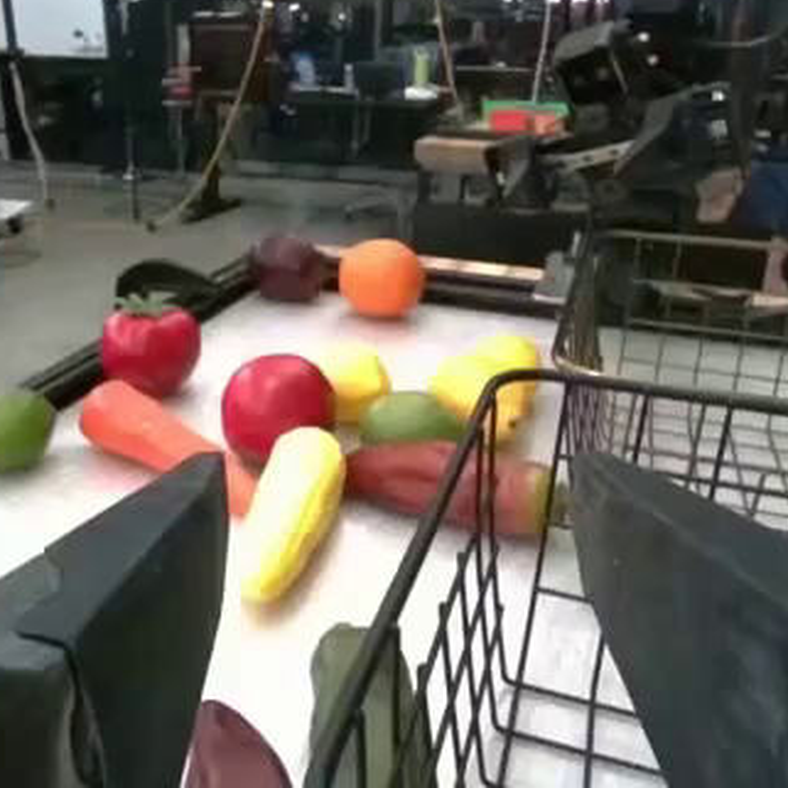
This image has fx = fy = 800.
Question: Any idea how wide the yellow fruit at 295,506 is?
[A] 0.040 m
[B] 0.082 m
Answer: [A]

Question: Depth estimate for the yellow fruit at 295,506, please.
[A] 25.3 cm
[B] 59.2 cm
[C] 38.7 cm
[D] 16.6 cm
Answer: [C]

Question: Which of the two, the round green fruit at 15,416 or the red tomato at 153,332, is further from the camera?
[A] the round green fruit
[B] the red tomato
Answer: [B]

